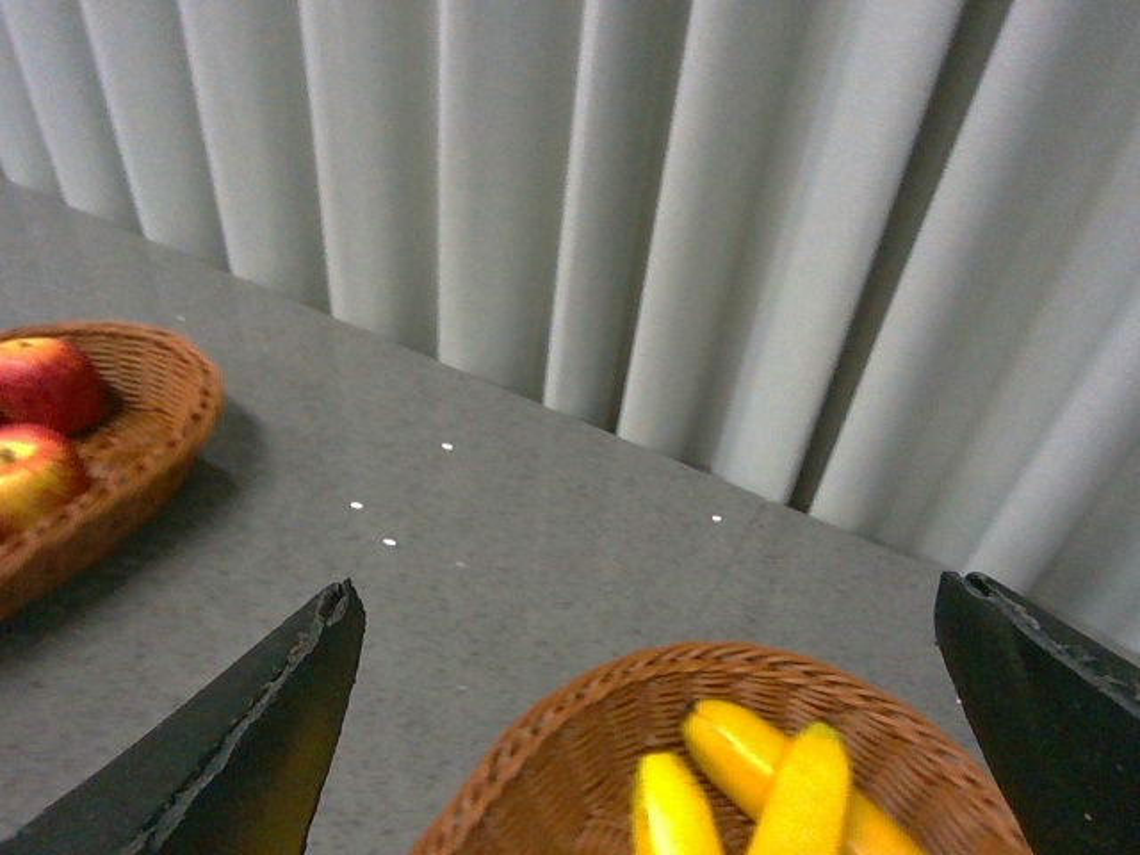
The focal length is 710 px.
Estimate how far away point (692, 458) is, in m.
0.617
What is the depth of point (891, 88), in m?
0.398
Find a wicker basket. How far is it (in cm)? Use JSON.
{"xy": [164, 383], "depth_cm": 54.0}
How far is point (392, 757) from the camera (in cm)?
36.3
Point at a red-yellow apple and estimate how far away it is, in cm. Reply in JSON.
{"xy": [48, 382], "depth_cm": 49.2}
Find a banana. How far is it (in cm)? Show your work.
Position in the image: (670, 814)
Edge pixels: (633, 803), (708, 803)
Span in pixels = 708 − 633 = 75 px
Actual span ≈ 3.2 cm
Depth = focal length × actual span ÷ span in pixels = 710 × 3.2 ÷ 75 = 30.3 cm
